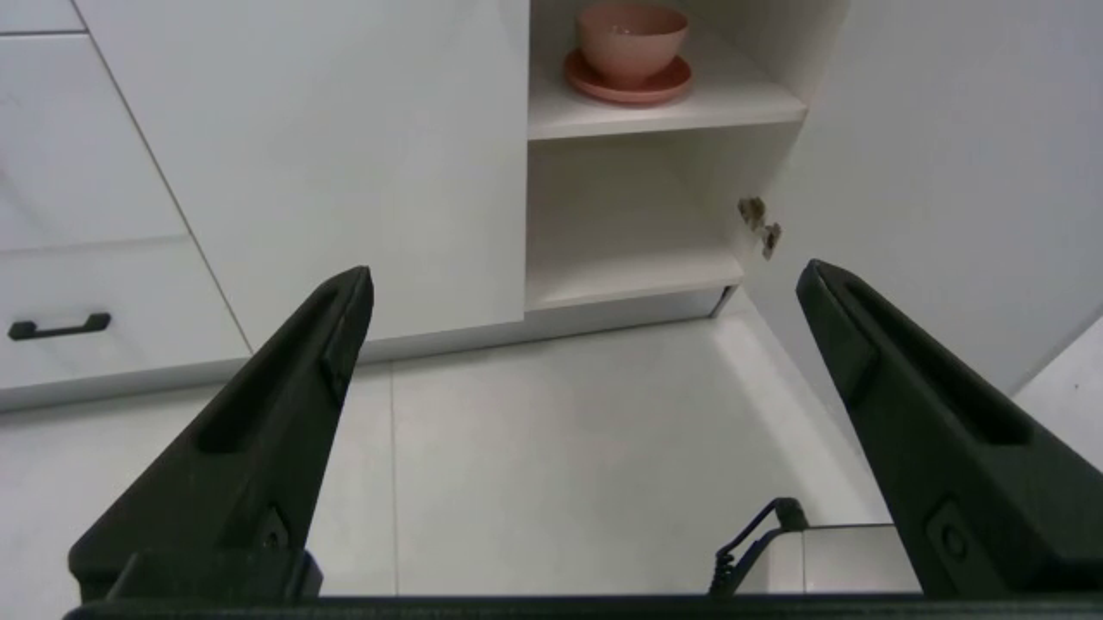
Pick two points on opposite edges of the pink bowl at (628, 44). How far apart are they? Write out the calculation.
Physical size ≈ 11.6 cm
Endpoints: (579, 44), (679, 44)
Apparent size = 679 − 579 = 100 px
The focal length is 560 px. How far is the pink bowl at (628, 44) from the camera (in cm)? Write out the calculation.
Distance = focal length × physical size / apparent size = 560 × 11.6 / 100 = 65.0 cm
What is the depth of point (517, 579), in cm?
63.8
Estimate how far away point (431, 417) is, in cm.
77.8
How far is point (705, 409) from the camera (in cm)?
81.0
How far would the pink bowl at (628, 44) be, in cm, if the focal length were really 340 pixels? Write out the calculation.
Distance = focal length × physical size / apparent size = 340 × 11.6 / 100 = 39.4 cm
